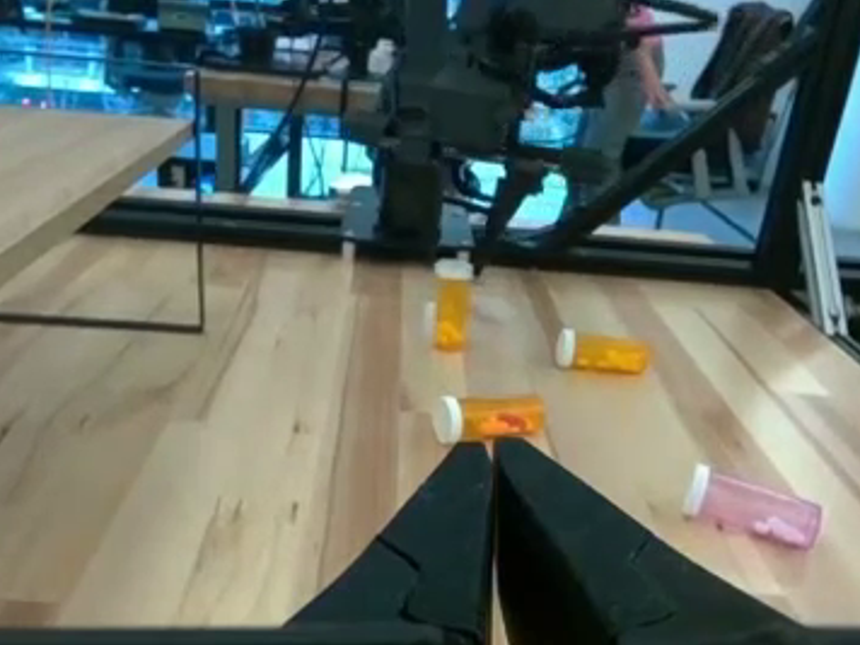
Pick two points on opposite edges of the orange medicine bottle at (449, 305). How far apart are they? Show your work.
Real span: about 6.7 cm
Edges: (449, 259), (449, 351)
Span in pixels = 351 - 259 = 92 px
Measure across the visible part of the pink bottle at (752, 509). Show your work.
Real span: about 6.5 cm
Edges: (691, 488), (818, 533)
Span in pixels = sqrt((818 - 691)^2 + (533 - 488)^2) = 135 px
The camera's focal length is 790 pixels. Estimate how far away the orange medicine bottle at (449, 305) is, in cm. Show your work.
Depth = focal length * real span / span in pixels = 790 * 6.7 / 92 = 57.5 cm
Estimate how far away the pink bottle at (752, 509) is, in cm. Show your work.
Depth = focal length * real span / span in pixels = 790 * 6.5 / 135 = 38.0 cm
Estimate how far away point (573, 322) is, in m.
0.648
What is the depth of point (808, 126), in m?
0.711
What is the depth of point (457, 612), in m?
0.060
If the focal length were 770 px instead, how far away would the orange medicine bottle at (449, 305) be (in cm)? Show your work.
Depth = focal length * real span / span in pixels = 770 * 6.7 / 92 = 56.1 cm
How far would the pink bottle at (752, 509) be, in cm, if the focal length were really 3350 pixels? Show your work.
Depth = focal length * real span / span in pixels = 3350 * 6.5 / 135 = 161.3 cm
